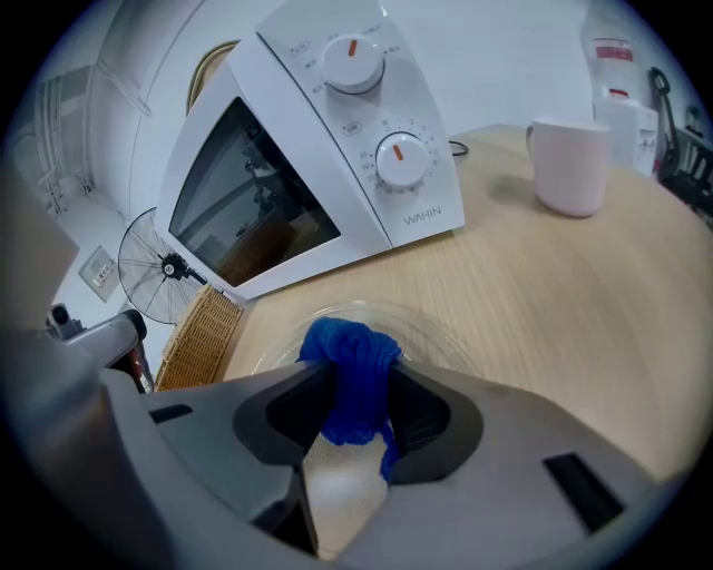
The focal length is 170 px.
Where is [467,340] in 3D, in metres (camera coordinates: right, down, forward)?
(0.077, 0.042, 0.104)

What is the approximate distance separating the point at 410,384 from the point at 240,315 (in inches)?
15.28

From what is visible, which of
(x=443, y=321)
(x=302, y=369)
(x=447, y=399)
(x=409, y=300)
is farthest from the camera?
(x=409, y=300)

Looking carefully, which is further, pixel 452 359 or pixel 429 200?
pixel 429 200

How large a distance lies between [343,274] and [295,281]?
8.0cm

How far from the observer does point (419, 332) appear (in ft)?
0.415

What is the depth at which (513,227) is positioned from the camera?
0.136 metres

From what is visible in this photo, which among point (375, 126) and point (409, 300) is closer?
point (375, 126)

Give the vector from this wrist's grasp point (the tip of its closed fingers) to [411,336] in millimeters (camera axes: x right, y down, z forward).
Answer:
(49, -8, 21)

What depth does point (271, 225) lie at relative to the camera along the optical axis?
0.182 m

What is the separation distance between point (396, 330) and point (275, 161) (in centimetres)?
18.4

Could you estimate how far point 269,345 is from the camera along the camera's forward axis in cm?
21.3

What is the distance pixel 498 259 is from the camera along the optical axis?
12.6cm

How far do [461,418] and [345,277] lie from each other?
19.2cm

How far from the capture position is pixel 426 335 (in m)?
0.122

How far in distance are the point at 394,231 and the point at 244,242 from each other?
199mm

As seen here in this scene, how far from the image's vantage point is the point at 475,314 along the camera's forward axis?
112 millimetres

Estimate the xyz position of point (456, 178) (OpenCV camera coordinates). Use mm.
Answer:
(82, -86, 118)

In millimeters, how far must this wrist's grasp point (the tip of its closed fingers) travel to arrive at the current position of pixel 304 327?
108

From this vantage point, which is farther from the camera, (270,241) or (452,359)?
(270,241)

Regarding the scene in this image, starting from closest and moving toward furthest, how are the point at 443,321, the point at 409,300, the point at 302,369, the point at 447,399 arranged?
the point at 447,399
the point at 302,369
the point at 443,321
the point at 409,300

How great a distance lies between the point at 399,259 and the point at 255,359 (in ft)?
0.788

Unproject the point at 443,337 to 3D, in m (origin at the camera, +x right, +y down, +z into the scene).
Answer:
(0.063, 0.042, 0.114)

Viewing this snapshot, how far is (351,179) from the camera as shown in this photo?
125 mm

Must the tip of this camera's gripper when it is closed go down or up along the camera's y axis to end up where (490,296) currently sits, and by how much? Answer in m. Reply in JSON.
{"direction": "up", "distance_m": 0.041}

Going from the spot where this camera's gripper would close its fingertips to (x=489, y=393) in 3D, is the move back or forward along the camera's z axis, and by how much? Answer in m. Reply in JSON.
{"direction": "back", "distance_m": 0.052}

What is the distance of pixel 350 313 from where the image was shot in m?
0.176
